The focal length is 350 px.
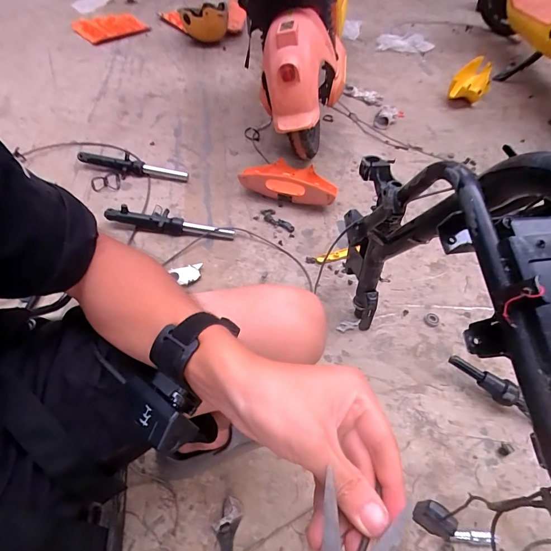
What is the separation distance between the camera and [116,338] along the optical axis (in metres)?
0.306

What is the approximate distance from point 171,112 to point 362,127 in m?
0.788

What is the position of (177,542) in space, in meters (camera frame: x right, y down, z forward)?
(-0.162, 0.444, 0.579)

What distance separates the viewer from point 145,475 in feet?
2.073

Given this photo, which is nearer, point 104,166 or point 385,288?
point 385,288

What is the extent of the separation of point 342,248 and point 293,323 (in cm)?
68.9

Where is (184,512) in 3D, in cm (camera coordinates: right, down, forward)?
(-15.8, 41.0, 60.4)

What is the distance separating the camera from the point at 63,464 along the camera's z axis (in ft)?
1.133

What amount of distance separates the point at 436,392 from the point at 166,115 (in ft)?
4.281

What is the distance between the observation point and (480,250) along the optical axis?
27.8 centimetres

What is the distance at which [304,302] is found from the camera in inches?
13.93

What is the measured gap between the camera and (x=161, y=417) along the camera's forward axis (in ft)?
0.845

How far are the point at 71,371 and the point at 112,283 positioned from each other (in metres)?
0.101

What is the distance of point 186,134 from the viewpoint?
1294mm

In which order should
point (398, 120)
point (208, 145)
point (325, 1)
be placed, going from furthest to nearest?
point (398, 120) > point (208, 145) > point (325, 1)

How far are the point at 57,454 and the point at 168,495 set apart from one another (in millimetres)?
353

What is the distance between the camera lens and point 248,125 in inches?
53.71

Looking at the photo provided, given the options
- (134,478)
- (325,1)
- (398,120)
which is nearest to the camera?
(134,478)

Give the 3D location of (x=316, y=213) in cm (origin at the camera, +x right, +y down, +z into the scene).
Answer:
(12.7, -19.0, 107.6)

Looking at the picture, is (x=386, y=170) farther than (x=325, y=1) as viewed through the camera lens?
No

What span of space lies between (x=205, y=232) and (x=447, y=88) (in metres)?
1.591

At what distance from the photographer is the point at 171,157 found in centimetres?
120.0

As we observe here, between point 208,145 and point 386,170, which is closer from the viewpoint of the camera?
point 386,170
